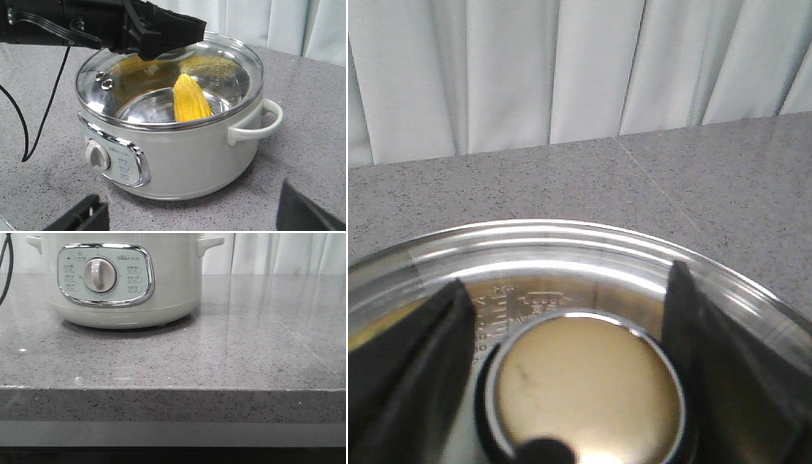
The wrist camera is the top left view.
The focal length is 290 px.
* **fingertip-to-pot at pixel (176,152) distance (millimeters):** 189
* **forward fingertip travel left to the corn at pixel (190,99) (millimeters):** 292
